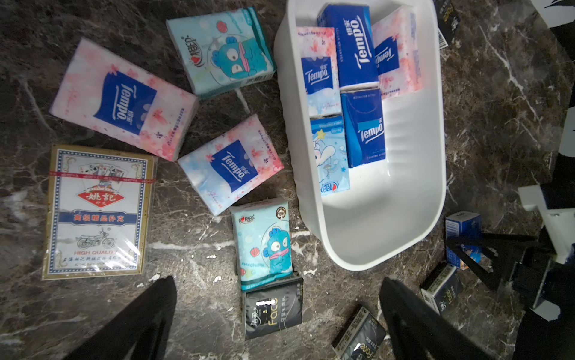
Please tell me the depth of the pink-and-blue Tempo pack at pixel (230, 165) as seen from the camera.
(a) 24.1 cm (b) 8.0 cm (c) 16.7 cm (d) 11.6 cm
c
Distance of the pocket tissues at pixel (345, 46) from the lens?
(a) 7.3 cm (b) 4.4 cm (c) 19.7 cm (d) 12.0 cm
c
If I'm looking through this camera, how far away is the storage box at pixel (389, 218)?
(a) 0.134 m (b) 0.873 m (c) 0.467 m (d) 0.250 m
d
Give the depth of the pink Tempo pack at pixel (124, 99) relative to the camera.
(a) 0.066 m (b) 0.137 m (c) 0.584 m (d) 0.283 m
b
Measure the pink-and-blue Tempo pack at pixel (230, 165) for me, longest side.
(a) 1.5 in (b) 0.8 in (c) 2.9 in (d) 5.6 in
c
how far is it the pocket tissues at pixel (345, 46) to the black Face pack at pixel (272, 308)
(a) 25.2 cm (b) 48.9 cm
a
